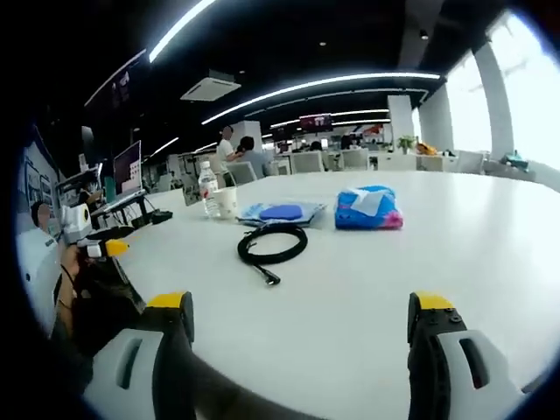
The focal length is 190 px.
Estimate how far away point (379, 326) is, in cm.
14.1
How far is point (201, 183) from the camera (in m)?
0.518
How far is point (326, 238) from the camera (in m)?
0.335
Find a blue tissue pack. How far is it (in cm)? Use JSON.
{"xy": [364, 207], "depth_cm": 33.3}
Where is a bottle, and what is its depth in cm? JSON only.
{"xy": [206, 179], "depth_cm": 52.2}
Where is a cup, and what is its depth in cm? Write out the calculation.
Position in the image: (226, 196)
Edges: (224, 188), (227, 219)
Apparent span = sqrt((227 - 224)^2 + (219 - 188)^2) = 31 px
Physical span: about 8.7 cm
Distance = focal length * physical span / apparent span = 190 * 8.7 / 31 = 53.3 cm
